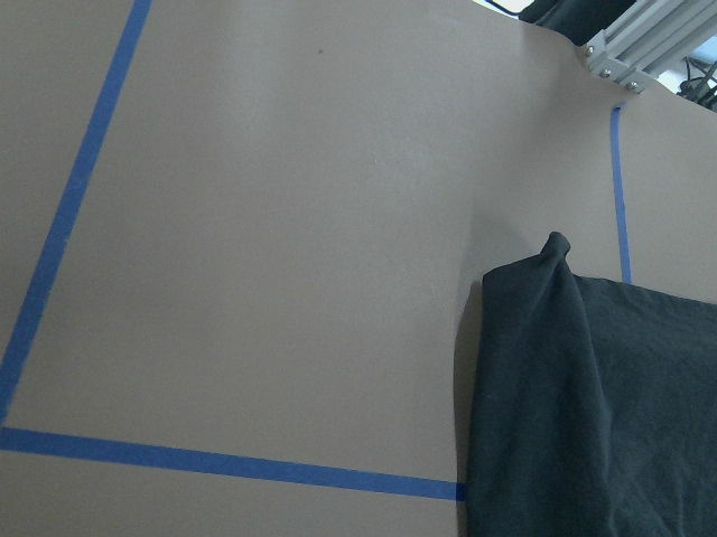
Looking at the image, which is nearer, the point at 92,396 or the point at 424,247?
the point at 92,396

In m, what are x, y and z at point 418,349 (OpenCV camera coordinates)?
(0.038, 0.050, 0.332)

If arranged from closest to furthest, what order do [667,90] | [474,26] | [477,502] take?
[477,502]
[474,26]
[667,90]

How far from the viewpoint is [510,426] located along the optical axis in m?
0.325

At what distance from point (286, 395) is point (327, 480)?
0.169 feet

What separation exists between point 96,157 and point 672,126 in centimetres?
51.3

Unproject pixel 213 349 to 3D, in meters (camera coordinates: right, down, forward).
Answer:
(-0.080, 0.043, 0.286)

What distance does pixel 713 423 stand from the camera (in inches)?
15.60

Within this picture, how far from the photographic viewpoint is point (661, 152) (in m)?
0.492

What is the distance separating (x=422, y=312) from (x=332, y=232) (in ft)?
0.261

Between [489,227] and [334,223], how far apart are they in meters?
0.122

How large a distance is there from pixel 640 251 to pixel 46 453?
443mm

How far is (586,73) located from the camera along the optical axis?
487 millimetres

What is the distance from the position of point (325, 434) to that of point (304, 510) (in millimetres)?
40

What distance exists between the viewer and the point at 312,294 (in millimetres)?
317

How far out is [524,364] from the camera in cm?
33.7

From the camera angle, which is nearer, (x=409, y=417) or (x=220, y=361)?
(x=220, y=361)

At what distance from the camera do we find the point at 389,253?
34.7 centimetres

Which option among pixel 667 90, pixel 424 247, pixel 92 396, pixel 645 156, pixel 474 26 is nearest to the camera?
pixel 92 396

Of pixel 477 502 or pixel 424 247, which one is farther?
pixel 424 247

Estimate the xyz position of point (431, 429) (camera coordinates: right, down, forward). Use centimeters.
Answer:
(4.4, 9.6, 31.8)

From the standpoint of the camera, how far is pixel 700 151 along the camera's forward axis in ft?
1.699

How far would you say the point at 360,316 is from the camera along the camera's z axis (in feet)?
1.064
